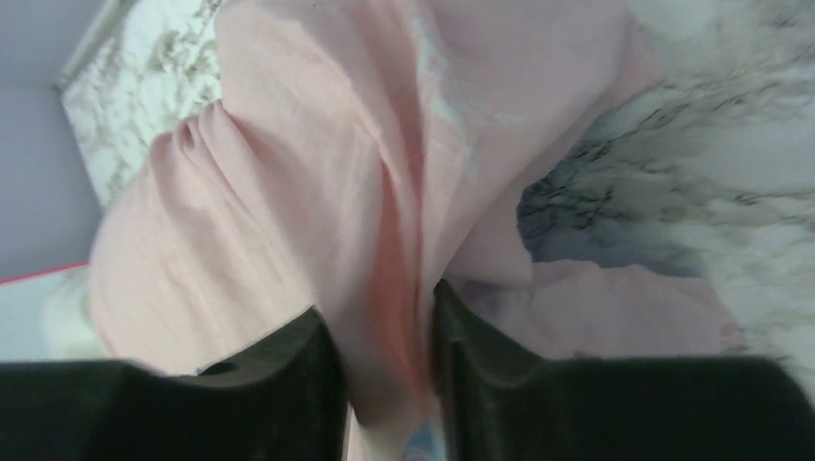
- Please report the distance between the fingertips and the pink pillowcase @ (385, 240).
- 21 millimeters.
